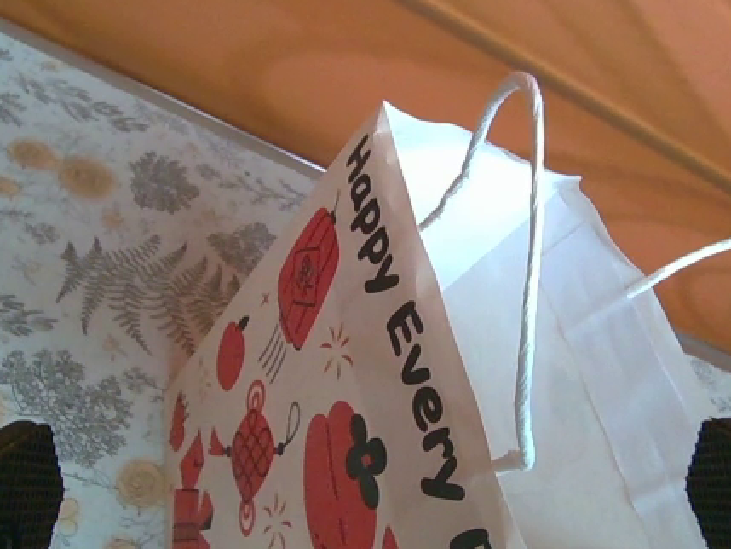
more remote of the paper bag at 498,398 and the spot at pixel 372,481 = paper bag at 498,398
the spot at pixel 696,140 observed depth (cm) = 64.0
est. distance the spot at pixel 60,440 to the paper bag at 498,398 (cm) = 24.6
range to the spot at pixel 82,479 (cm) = 37.8
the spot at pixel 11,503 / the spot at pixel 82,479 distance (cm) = 32.4
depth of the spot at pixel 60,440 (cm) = 38.2
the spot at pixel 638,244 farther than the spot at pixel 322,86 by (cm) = 14.3
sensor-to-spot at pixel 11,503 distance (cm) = 8.6
